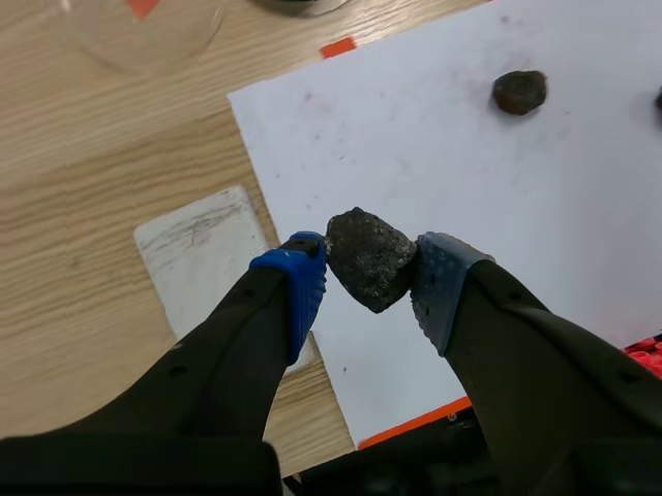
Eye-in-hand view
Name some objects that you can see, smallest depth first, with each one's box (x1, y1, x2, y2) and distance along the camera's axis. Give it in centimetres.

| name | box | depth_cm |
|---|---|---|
| clear glass dish | [58, 0, 223, 72] | 22.4 |
| white paper sheet | [230, 0, 662, 444] | 22.7 |
| red plastic object | [321, 37, 357, 59] | 22.7 |

